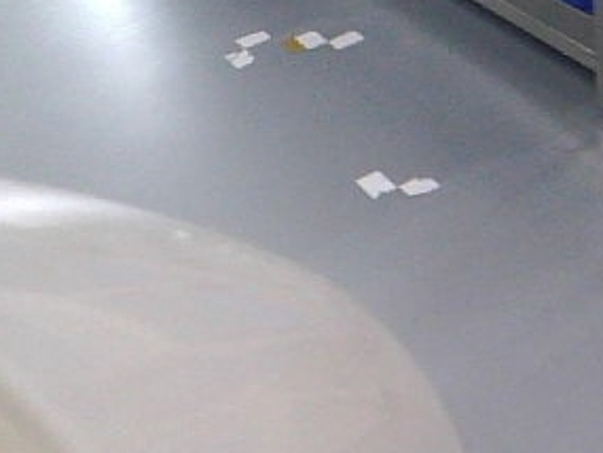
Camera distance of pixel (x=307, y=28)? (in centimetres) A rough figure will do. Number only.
233

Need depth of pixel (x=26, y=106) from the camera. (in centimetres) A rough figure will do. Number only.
234

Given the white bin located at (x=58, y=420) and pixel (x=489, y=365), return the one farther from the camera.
pixel (x=489, y=365)

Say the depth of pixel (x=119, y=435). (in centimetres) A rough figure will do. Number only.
10

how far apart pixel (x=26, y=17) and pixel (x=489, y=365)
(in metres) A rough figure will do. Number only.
1.70

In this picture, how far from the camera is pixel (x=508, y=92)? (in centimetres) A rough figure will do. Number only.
196

